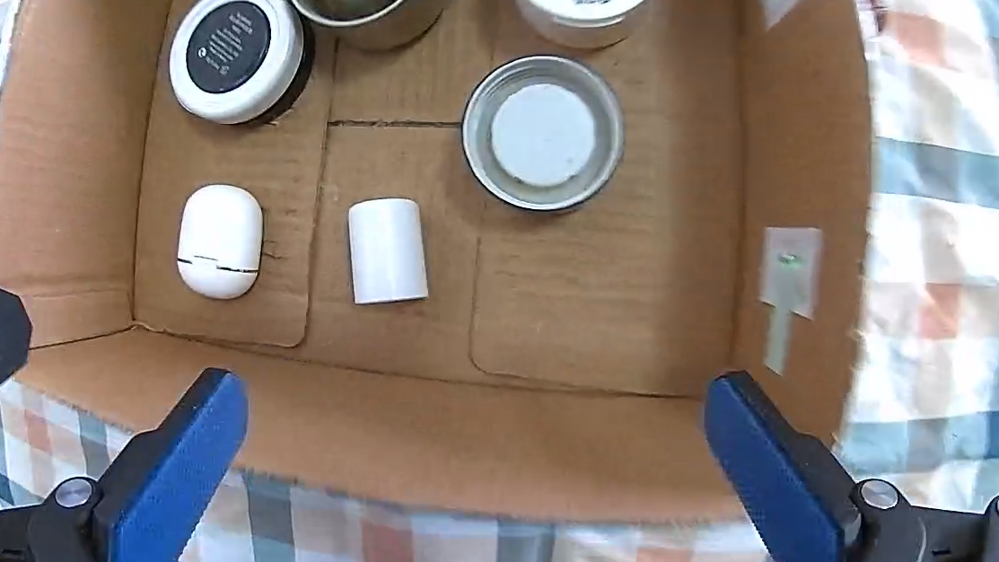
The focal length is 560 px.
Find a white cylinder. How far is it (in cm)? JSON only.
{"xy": [387, 262], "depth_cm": 22.8}
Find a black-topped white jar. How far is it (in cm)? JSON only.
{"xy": [235, 49], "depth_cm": 24.1}
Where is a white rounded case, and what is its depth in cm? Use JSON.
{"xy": [218, 251], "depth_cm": 24.3}
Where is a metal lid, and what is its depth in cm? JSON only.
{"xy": [544, 144], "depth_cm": 21.9}
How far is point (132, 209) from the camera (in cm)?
27.4
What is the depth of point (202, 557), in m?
0.271
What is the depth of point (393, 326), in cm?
25.2
